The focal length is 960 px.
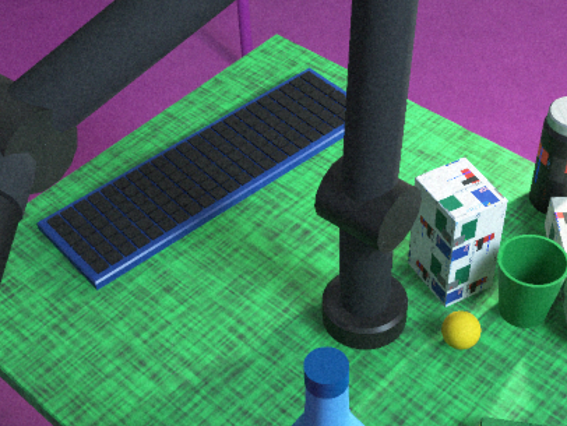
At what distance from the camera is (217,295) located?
1.06 meters

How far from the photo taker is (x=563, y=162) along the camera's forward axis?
1.06m

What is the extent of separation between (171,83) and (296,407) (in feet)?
5.03

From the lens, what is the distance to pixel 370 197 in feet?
2.85

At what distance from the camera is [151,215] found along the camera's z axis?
1132mm

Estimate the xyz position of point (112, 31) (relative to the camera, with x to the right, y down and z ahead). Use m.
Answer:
(-0.120, -0.127, 0.676)

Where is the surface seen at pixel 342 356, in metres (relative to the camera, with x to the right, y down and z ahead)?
(0.039, 0.095, 0.631)

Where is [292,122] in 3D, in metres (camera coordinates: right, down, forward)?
(0.012, -0.116, 1.240)

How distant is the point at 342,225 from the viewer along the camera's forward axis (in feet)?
2.95

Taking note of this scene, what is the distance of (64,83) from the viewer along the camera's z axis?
683 millimetres

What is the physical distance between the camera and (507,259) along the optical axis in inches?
39.67

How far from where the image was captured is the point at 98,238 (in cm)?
111.0

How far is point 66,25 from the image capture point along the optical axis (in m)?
2.57
